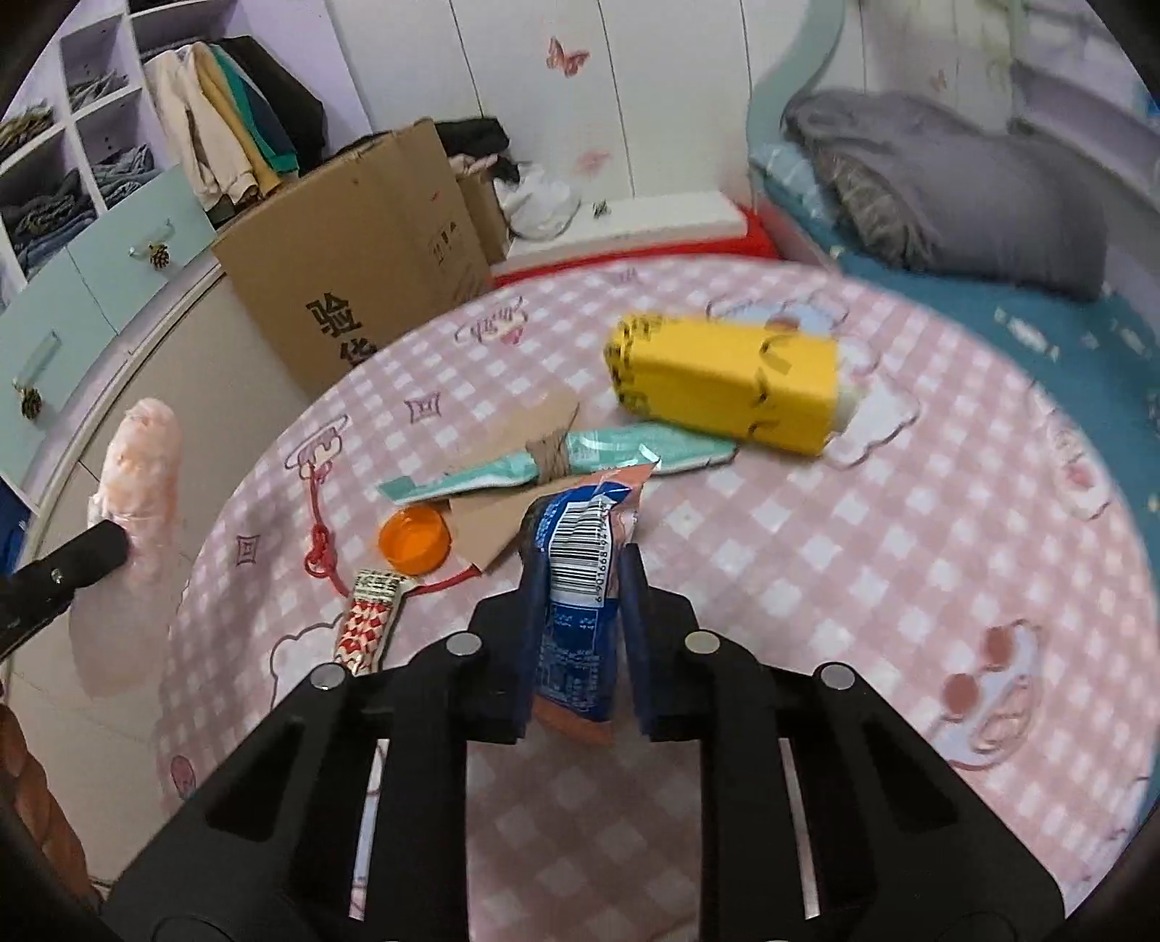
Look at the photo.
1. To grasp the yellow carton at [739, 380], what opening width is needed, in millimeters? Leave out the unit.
45
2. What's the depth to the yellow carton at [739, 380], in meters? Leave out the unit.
0.148
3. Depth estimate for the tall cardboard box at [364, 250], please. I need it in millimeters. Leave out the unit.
662
